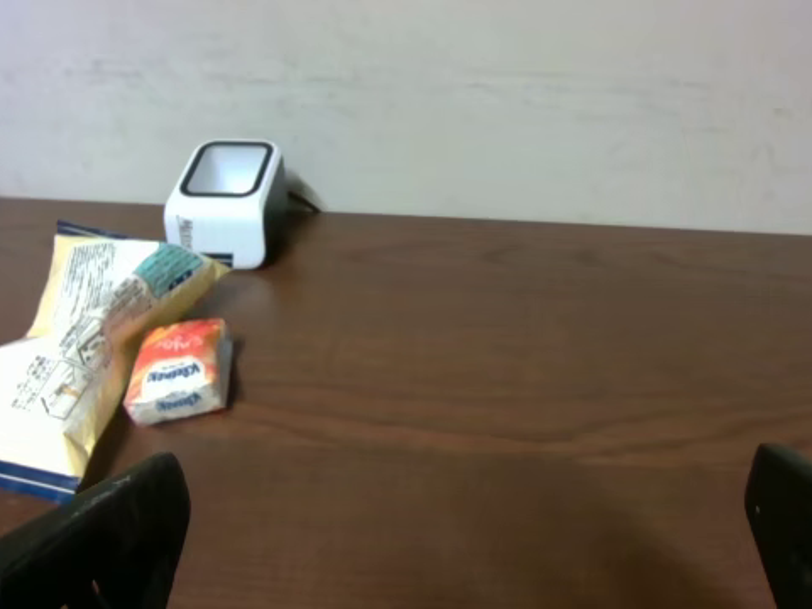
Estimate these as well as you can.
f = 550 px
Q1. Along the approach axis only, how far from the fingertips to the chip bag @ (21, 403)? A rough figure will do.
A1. 6 in or so.

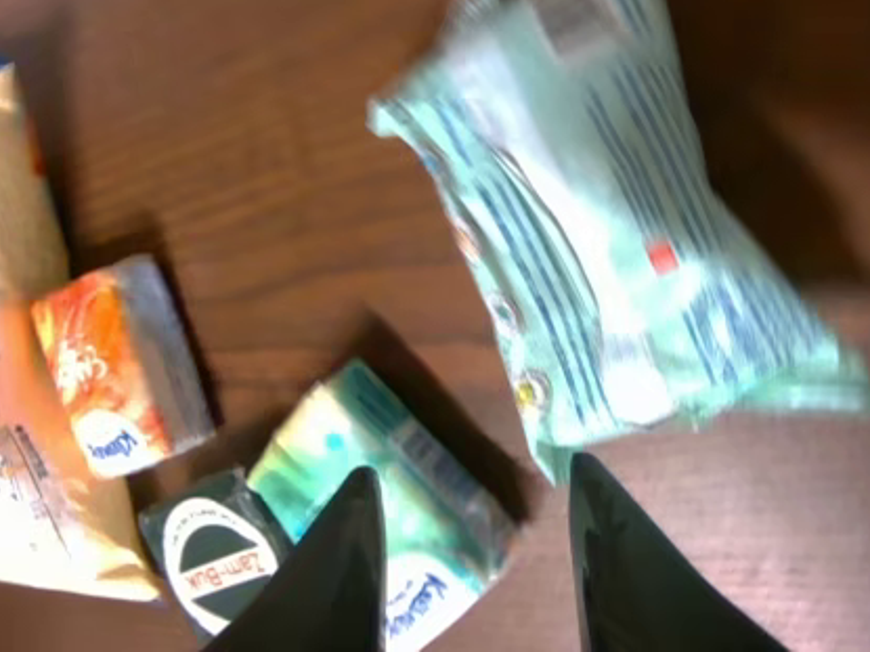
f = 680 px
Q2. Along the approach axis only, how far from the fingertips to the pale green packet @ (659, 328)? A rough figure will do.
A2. 2 in or so.

